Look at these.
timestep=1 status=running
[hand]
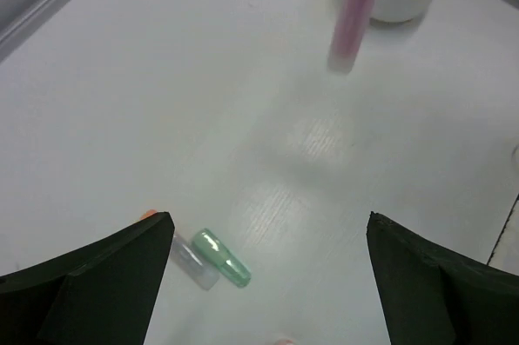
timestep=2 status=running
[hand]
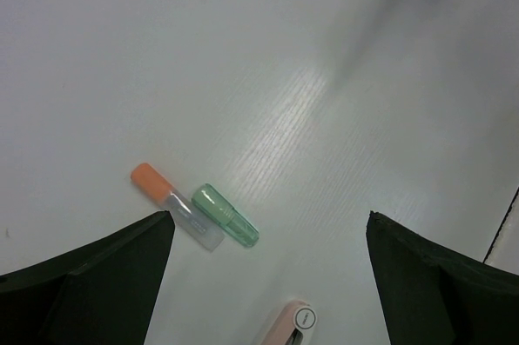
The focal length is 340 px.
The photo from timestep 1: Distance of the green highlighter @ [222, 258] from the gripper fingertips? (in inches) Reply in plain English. The green highlighter @ [222, 258] is located 11.0 inches from the end effector's fingertips.
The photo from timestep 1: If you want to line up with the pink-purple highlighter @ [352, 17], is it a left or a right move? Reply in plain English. Aligning the TCP with the pink-purple highlighter @ [352, 17] requires a shift to the right.
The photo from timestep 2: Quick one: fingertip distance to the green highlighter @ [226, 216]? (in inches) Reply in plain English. The green highlighter @ [226, 216] sits 8.8 inches from the gripper's fingertips.
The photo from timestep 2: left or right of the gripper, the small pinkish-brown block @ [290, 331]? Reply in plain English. For alignment with the small pinkish-brown block @ [290, 331], the direction of travel is right.
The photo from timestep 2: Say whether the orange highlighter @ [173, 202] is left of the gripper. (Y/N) Y
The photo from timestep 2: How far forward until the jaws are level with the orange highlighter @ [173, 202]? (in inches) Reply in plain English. Counting only the direction the gripper points, the orange highlighter @ [173, 202] is ahead of the jaw tips by 5.2 inches.
